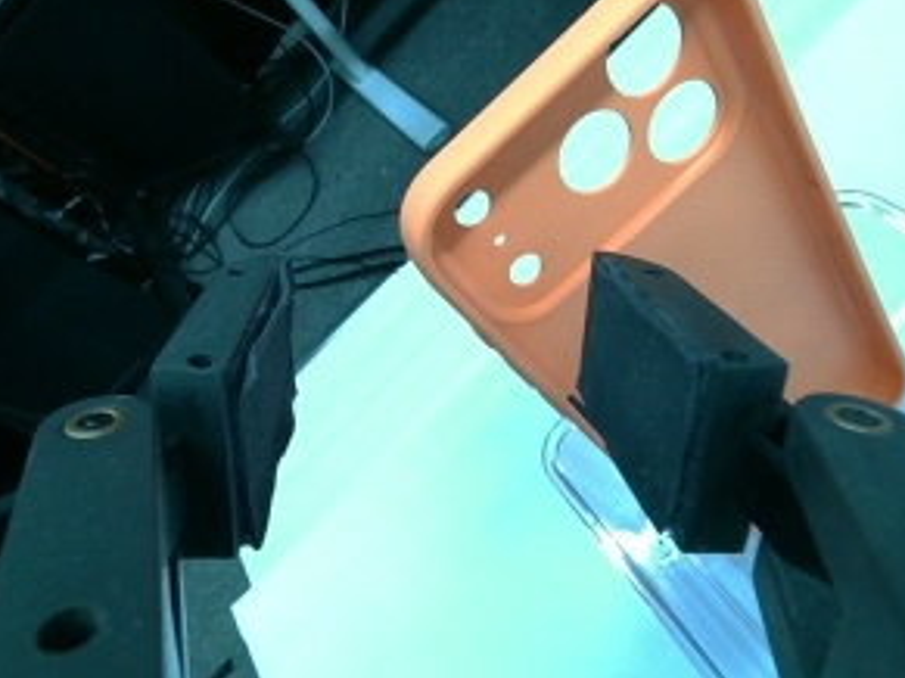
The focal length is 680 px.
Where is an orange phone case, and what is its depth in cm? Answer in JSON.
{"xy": [726, 213], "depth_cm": 14.3}
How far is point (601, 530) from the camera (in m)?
0.22
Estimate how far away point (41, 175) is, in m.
1.55
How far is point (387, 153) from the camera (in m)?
1.45
